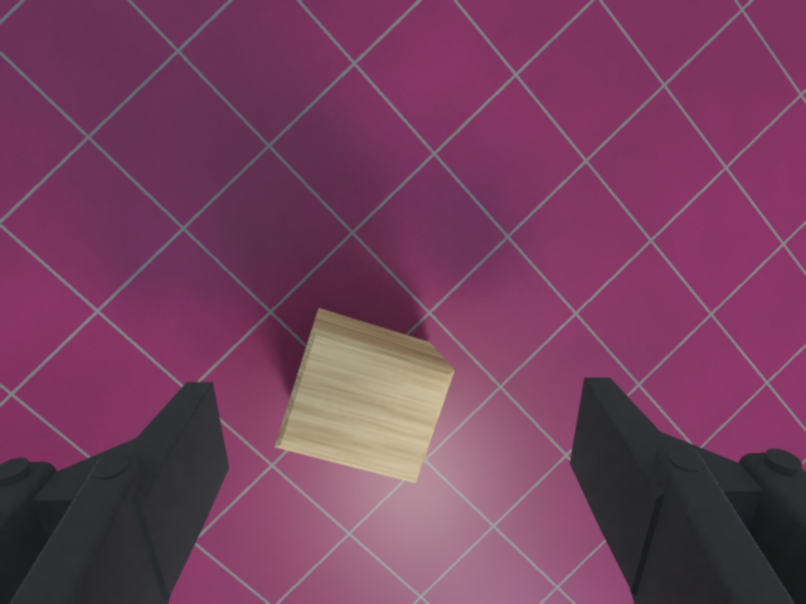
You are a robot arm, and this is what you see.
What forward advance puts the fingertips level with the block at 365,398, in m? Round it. Close to 0.02 metres.
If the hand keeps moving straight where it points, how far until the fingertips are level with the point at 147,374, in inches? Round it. It's 2 inches.
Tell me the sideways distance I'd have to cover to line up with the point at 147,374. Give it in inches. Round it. It comes to 3 inches left.
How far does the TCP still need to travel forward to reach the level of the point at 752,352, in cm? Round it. The point at 752,352: 7 centimetres.
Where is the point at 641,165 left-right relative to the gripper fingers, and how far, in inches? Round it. 3 inches right or so.
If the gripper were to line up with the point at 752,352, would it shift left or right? Right, I think.
